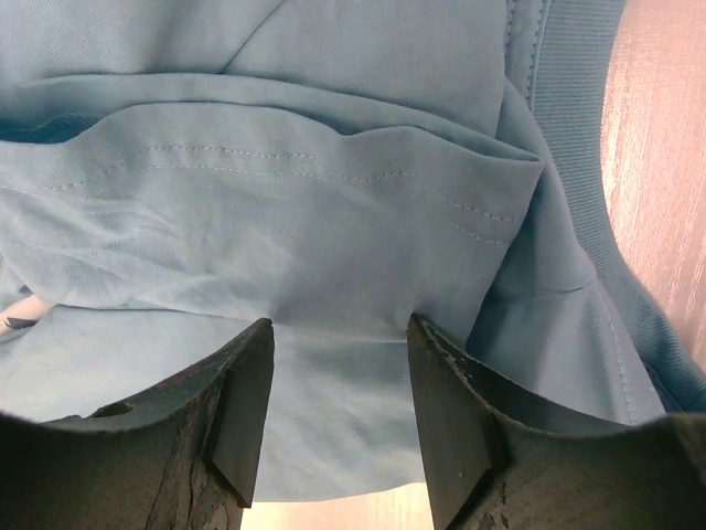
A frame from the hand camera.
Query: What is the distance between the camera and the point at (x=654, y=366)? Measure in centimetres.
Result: Relative to the camera, the point at (x=654, y=366) sits at a depth of 13.9 cm.
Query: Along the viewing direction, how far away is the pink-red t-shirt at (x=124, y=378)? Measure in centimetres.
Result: The camera can't see the pink-red t-shirt from here.
